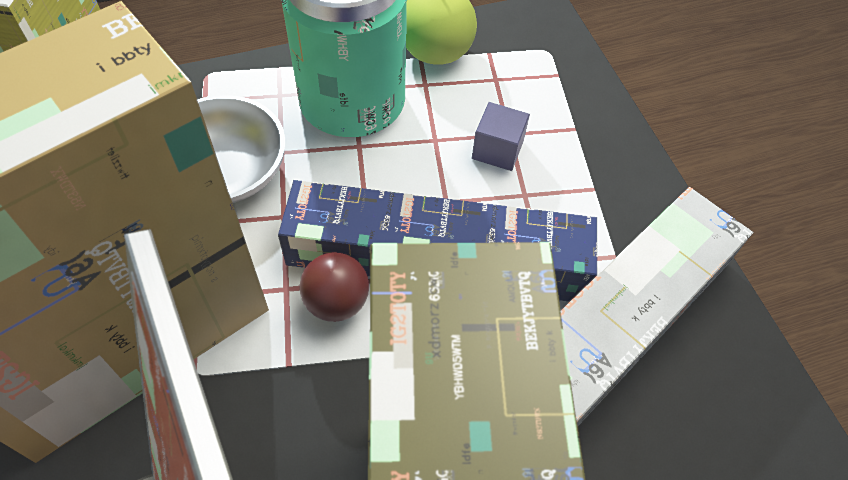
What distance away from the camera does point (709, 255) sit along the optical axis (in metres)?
0.440

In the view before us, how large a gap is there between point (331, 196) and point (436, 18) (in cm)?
17.0

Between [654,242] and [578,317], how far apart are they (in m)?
0.075

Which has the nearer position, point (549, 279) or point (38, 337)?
point (549, 279)

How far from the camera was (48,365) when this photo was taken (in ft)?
1.134

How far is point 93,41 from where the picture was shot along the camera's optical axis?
290mm

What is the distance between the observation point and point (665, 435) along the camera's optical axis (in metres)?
0.421

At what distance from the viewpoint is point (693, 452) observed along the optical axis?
1.366 ft

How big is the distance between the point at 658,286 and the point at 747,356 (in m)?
0.082

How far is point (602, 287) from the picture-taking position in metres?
0.425

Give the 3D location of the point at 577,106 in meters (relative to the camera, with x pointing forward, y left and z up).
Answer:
(0.558, -0.121, 0.105)

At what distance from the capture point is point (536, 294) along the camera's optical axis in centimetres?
24.1

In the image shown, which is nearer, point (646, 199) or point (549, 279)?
point (549, 279)

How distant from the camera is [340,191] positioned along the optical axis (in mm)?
457

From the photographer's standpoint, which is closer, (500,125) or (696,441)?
(696,441)

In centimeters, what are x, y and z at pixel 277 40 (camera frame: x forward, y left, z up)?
(167.0, 34.5, 47.0)

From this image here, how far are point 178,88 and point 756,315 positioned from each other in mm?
382
